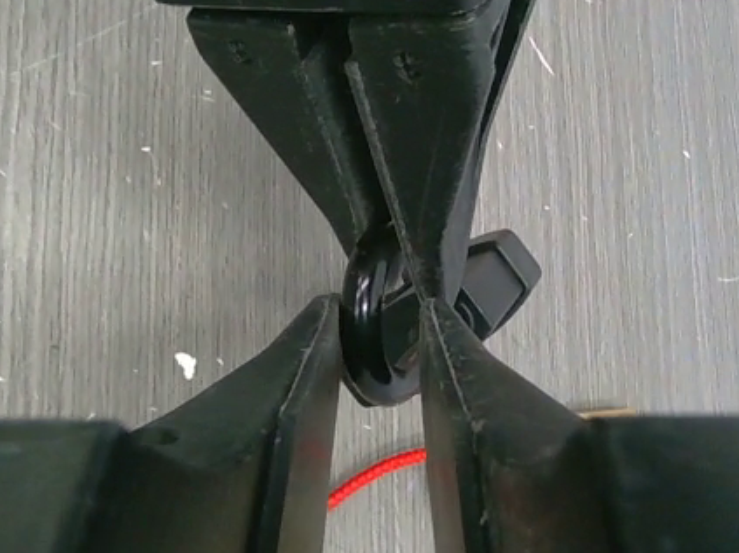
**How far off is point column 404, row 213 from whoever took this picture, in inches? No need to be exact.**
5 in

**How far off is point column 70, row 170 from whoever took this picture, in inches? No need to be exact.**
10 in

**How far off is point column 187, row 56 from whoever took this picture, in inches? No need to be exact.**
11 in

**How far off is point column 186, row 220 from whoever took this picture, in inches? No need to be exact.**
10 in

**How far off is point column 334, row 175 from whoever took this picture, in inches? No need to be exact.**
5 in

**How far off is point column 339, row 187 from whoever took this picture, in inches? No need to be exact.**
5 in

